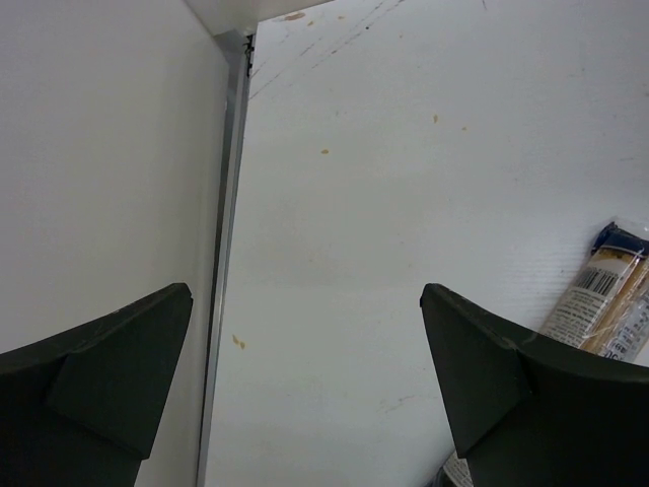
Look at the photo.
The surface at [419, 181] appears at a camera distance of 402 millimeters.
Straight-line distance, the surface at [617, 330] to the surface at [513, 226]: 116 millimeters.
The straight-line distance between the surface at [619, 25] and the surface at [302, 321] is 419 millimeters.
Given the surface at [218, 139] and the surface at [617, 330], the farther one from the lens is the surface at [218, 139].
